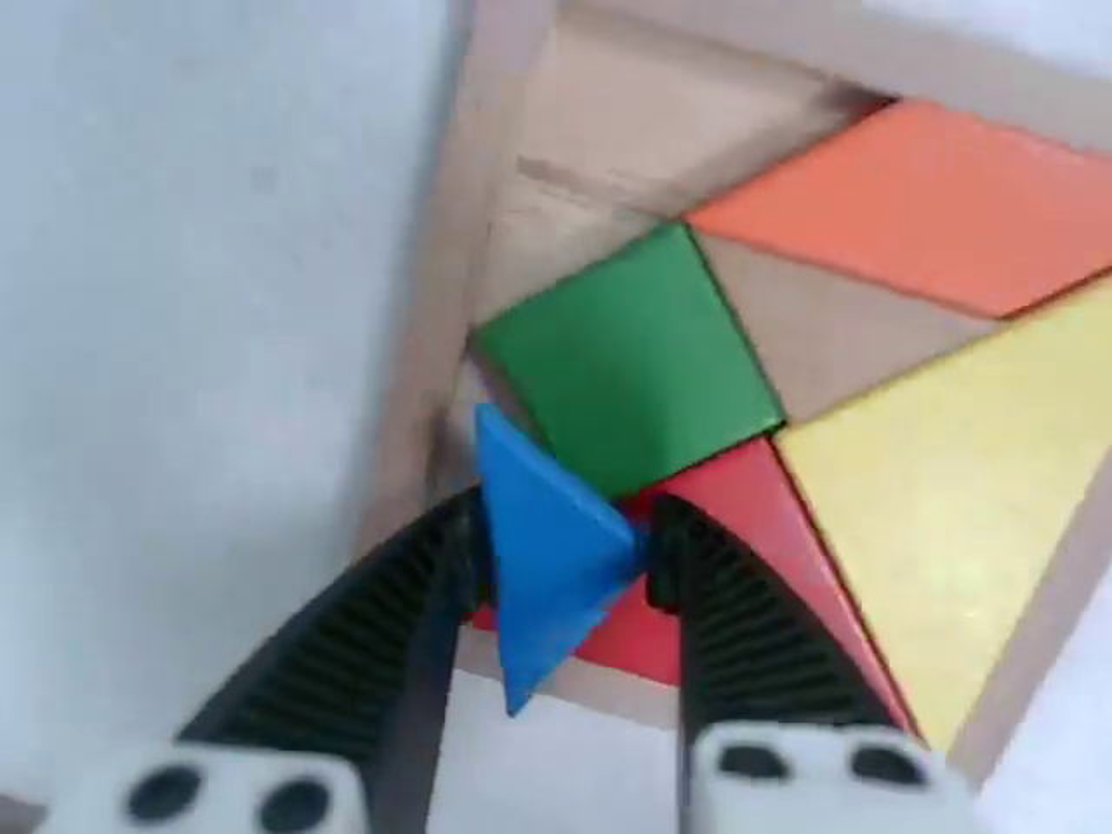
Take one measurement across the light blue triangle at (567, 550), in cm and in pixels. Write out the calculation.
Physical size ≈ 2.3 cm
Edges: (493, 560), (641, 541)
Size in pixels = √((641 − 493)² + (560 − 541)²) = 149 px
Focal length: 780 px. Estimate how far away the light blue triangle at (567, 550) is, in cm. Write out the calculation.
Distance = focal length × physical size ÷ size in pixels = 780 × 2.3 ÷ 149 = 12.0 cm
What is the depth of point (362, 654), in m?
0.093
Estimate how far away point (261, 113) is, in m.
0.124
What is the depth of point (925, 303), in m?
0.112
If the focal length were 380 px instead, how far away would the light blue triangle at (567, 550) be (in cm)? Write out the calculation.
Distance = focal length × physical size ÷ size in pixels = 380 × 2.3 ÷ 149 = 5.9 cm
